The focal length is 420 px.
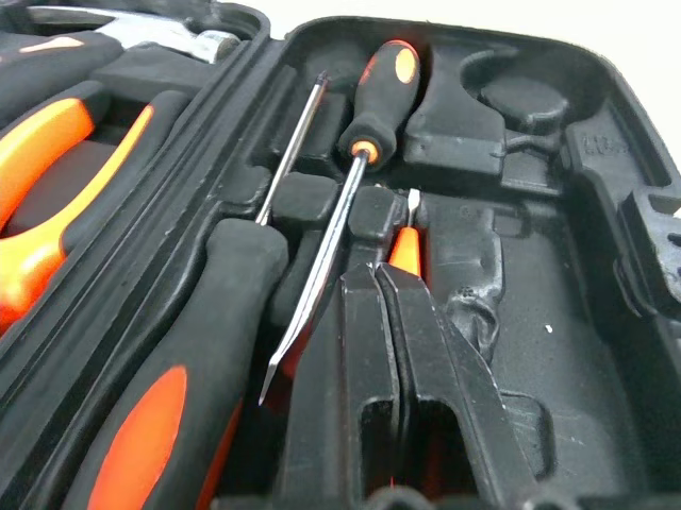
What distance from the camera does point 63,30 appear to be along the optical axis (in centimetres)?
19.6

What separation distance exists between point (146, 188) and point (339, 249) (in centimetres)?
5.5

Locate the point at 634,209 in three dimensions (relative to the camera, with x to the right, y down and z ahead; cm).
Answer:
(8.1, -1.3, 11.6)

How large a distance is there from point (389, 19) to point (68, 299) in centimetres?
16.9

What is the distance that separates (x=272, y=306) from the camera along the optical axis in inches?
4.04

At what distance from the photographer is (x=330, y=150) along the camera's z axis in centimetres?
15.0

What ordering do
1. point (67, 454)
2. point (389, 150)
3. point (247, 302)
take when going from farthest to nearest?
point (389, 150)
point (247, 302)
point (67, 454)

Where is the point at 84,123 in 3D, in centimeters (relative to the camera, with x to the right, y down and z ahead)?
(-8.9, -4.6, 14.4)

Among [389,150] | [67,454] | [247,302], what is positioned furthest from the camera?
[389,150]

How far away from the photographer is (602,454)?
9.7 cm

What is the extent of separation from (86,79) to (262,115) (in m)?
0.070

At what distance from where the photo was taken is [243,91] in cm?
14.8

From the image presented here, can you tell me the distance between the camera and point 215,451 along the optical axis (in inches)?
3.16

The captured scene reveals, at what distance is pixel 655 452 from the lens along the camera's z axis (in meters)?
0.091

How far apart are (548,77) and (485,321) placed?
0.130m

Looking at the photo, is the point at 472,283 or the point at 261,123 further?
the point at 261,123

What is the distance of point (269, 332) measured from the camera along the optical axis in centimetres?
10.2

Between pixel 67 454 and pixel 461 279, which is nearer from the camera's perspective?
pixel 67 454

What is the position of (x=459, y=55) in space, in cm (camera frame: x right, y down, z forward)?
(4.9, -8.5, 17.6)

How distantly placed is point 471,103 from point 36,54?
0.160m

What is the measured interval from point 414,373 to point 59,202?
114 mm

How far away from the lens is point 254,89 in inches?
5.87

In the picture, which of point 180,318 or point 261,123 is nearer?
point 180,318
